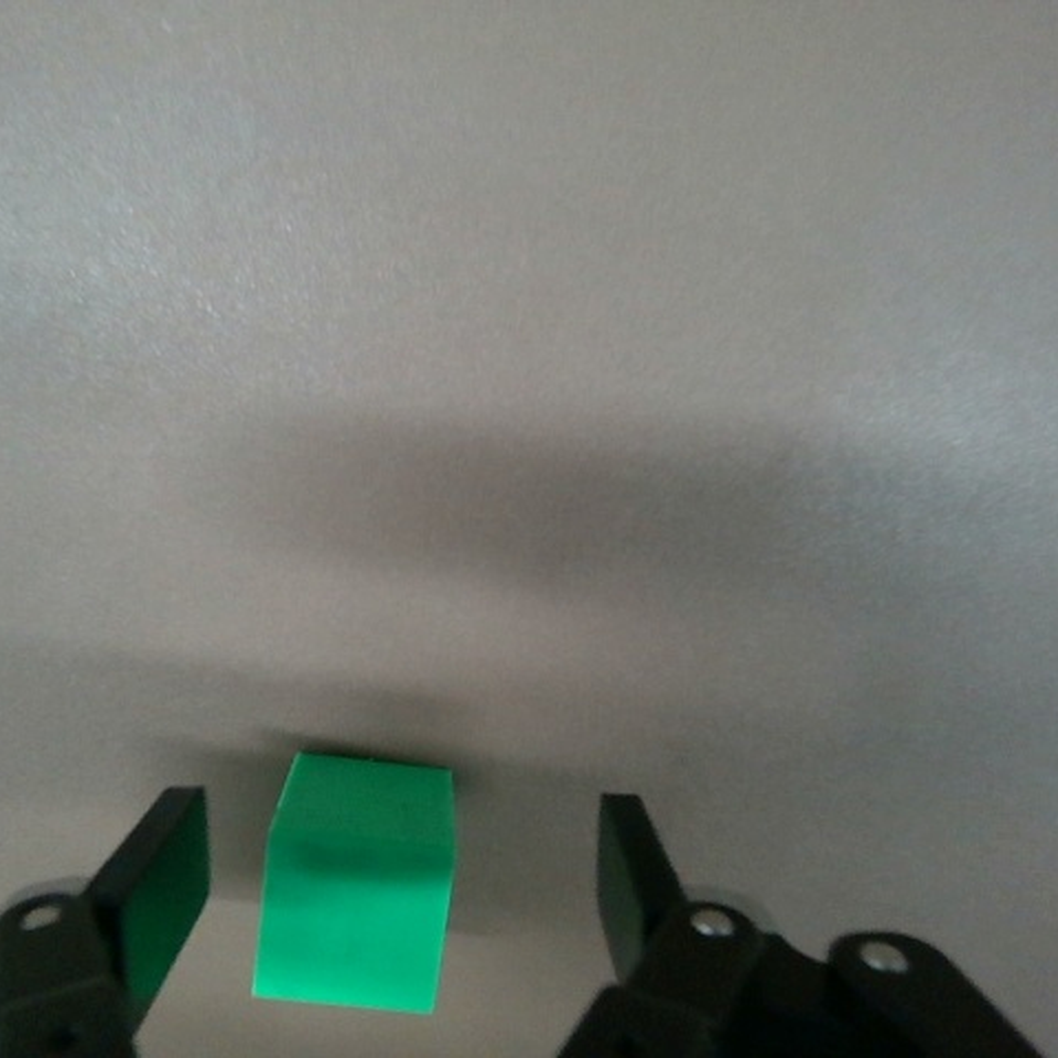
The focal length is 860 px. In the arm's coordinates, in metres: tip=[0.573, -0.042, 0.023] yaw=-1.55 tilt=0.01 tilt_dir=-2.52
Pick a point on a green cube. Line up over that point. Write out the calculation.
Green cube: at (355, 911)
Spot straight below the gripper: (402, 861)
Offset right in the picture ≈ -0.007 m
Offset up in the picture ≈ 0.000 m
Picture right, in the arm's axes = (cos(yaw), sin(yaw)) = (cos(-1.55), sin(-1.55)) = (0.021, -1.000)
Picture up, in the arm's axes = (-sin(yaw), cos(yaw)) = (1.000, 0.021)
Move = offset right * picture right + offset up * picture up = -0.007 * (0.021, -1.000) + 0.000 * (1.000, 0.021) = (0.000, 0.007) m
Target = tip + move = (0.573, -0.042) + (0.000, 0.007) = (0.573, -0.035) m
Distance to move = sqrt(0.000^2 + 0.007^2) = 0.007 m
Lined up before the move (within 0.02 m)? 0.007 < 0.02, so yes
